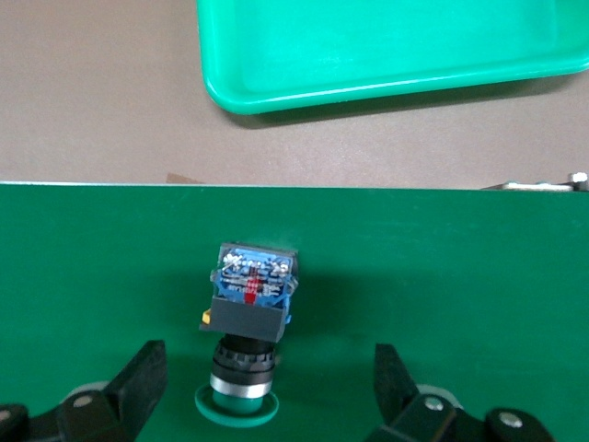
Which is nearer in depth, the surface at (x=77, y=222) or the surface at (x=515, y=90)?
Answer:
surface at (x=77, y=222)
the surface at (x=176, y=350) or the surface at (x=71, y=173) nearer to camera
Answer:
surface at (x=176, y=350)
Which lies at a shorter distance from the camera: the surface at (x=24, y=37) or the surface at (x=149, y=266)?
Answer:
surface at (x=149, y=266)
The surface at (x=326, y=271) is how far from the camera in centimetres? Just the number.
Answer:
17.7
